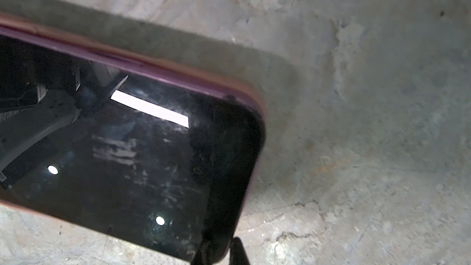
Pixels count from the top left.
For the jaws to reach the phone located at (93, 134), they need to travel 2in to the left, 2in up and 1in forward.
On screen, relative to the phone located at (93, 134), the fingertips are lower.
